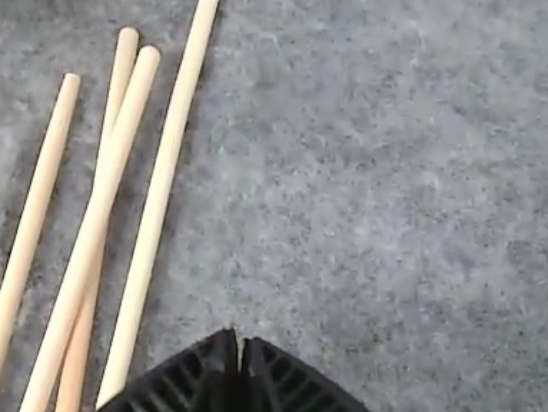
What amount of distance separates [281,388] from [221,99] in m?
0.10

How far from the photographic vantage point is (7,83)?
0.646 feet

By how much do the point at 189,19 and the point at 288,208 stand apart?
0.219ft

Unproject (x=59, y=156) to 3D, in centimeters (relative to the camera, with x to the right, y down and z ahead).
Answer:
(-6.0, -1.4, 18.4)

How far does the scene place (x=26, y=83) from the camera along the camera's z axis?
0.20 meters

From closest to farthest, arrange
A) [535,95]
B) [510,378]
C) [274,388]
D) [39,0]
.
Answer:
[274,388]
[510,378]
[535,95]
[39,0]

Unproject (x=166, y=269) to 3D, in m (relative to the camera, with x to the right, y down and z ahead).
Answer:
(-0.029, 0.017, 0.172)

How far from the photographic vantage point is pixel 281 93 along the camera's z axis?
0.18 metres

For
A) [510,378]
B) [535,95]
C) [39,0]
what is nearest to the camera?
[510,378]

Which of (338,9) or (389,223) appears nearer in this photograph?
(389,223)

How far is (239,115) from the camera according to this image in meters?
0.18

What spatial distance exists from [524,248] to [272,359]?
0.08 metres

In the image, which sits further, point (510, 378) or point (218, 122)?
point (218, 122)

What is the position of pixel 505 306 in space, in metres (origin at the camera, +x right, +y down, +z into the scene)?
(0.057, 0.025, 0.157)

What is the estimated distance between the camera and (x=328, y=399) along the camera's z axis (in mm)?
107

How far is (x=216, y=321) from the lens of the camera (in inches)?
6.52

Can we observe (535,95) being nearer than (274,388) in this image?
No

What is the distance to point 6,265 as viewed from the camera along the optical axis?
6.97 inches

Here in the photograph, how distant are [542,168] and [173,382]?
0.363ft

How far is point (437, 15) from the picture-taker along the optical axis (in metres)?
0.18

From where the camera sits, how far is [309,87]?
0.601 ft

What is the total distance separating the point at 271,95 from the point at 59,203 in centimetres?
6.7

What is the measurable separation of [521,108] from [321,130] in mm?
53
